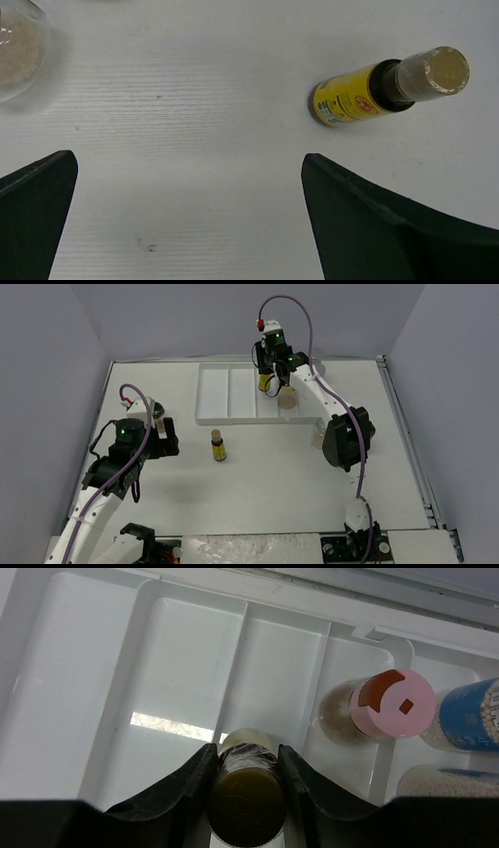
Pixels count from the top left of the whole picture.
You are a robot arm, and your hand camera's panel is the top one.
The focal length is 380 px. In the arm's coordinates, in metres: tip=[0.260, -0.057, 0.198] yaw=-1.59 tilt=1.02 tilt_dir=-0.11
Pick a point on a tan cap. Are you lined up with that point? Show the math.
Tan cap: at (432, 74)
Spot straight below the gripper: (166, 164)
Gap right in the picture ≈ 0.136 m
Gap up in the picture ≈ 0.048 m
Picture right, in the arm's axes = (cos(yaw), sin(yaw)) = (cos(-1.59), sin(-1.59)) = (-0.019, -1.000)
Picture up, in the arm's axes = (-sin(yaw), cos(yaw)) = (1.000, -0.019)
Move = gap right × picture right + gap up × picture up = 0.136 × (-0.019, -1.000) + 0.048 × (1.000, -0.019) = (0.045, -0.137) m
Target = tip + move = (0.260, -0.057) + (0.045, -0.137) = (0.305, -0.194) m
Distance to move = √(0.045² + (-0.137)²) = 0.144 m
Lined up (within 0.02 m)? 0.144 ≥ 0.02, so no
